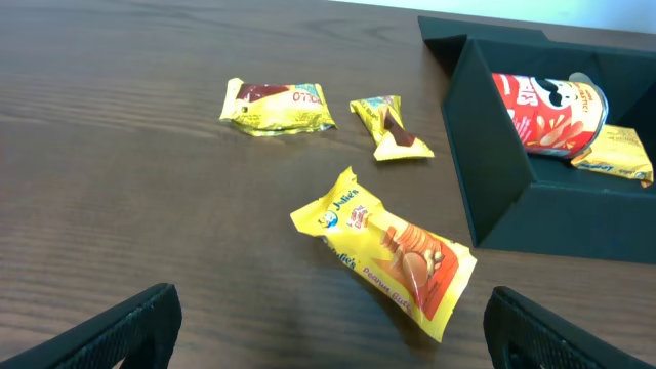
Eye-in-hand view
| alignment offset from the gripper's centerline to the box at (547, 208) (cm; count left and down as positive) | -13.8, 3.3 |
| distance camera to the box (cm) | 20.8 |
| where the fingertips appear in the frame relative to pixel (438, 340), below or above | above |
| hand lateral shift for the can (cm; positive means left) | -18.6 |
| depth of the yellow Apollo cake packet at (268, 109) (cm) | 29.9 |
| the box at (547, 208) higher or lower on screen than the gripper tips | higher |
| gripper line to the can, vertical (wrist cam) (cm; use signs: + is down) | -1.0 |
